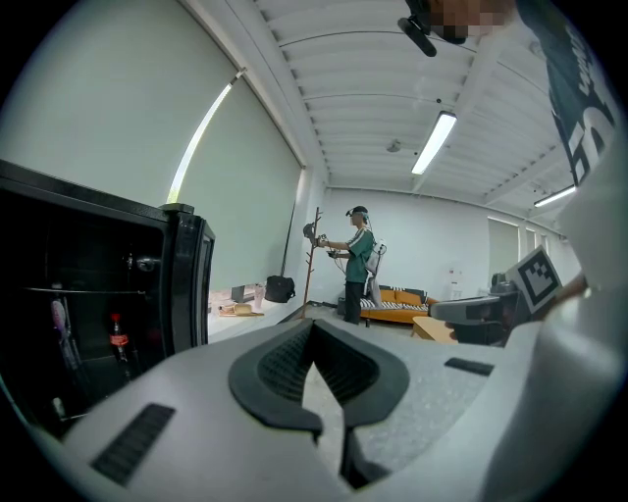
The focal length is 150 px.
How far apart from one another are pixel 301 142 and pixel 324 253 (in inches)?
84.19

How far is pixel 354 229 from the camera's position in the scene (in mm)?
3121

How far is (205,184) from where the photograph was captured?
2.856 feet

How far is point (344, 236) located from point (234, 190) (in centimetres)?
244.8

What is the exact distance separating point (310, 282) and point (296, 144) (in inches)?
103.05

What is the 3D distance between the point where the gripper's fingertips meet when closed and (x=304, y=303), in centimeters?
193.0

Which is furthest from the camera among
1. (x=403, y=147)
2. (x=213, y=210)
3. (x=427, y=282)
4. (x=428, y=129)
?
(x=427, y=282)

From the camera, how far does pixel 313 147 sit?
6.739 ft

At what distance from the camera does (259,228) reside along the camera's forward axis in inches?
62.44

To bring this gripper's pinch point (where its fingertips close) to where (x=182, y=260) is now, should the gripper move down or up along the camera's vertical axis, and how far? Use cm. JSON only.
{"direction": "up", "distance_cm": 3.4}

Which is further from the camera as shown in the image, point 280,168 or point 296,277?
point 296,277

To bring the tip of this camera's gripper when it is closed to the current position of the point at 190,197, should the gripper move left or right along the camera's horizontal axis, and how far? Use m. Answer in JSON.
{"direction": "left", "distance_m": 0.820}

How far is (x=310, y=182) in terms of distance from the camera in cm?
238.8

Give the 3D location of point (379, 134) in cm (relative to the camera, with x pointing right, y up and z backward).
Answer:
(97.1, 169.1, -176.1)

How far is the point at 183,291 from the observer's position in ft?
0.67

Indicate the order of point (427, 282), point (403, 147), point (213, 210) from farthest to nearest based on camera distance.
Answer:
point (427, 282), point (403, 147), point (213, 210)

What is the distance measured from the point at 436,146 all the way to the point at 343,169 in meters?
1.86

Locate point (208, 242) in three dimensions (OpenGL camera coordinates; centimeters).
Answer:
(-39.9, 2.3, -49.3)

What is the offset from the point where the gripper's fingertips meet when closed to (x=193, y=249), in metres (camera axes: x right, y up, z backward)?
(-0.217, 0.052, -0.107)

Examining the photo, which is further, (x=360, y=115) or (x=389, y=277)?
(x=389, y=277)

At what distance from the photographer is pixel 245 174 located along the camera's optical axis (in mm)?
1231

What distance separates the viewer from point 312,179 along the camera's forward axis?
7.900 feet

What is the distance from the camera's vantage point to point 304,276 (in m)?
2.58

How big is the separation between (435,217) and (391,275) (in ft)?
5.41

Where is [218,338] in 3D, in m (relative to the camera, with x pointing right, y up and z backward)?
(-0.684, -0.649, -0.858)

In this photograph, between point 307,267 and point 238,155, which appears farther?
point 307,267

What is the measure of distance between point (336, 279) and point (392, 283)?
3.870ft
